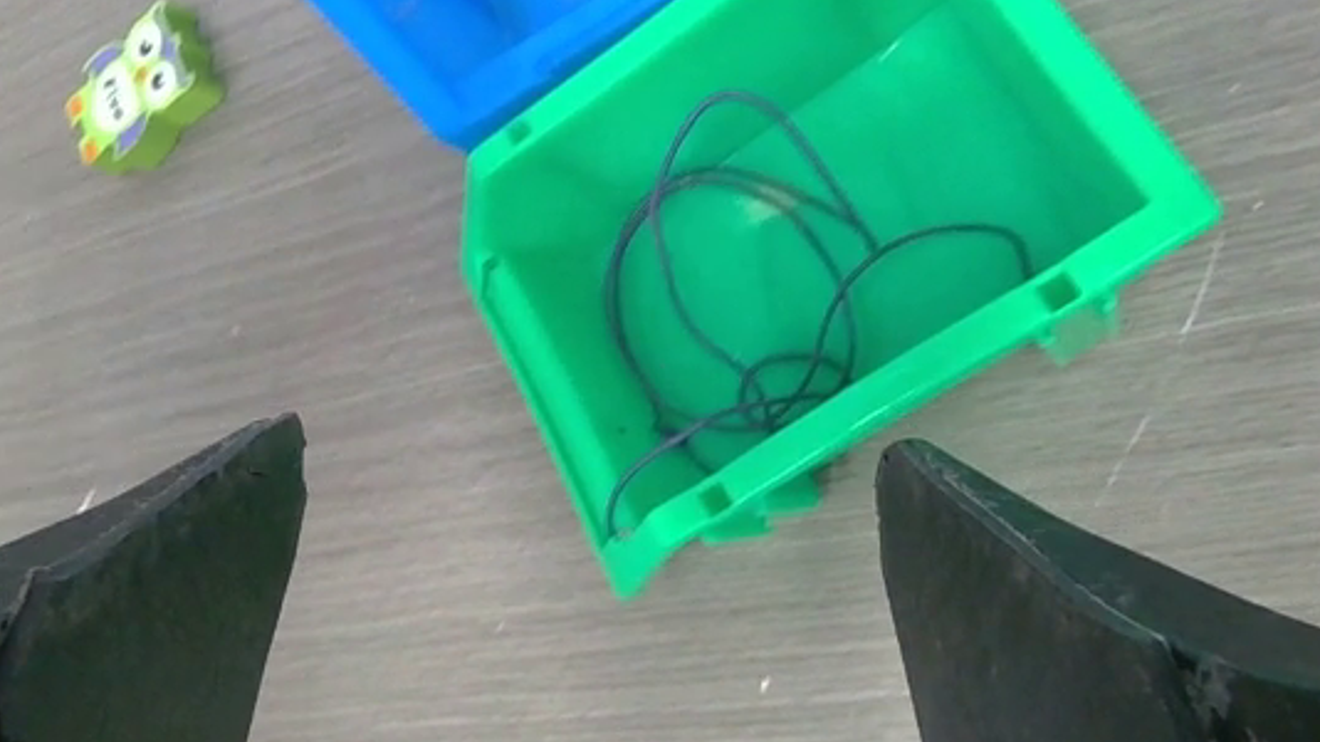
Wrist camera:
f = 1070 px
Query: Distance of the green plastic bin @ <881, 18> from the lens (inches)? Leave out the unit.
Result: 12.2
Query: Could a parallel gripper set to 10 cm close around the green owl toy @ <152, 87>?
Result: Yes
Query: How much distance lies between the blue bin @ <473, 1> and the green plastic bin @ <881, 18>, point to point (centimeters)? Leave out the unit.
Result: 14.3
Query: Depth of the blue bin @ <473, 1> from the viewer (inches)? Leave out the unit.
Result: 14.7
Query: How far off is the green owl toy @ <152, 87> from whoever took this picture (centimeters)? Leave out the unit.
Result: 44.9
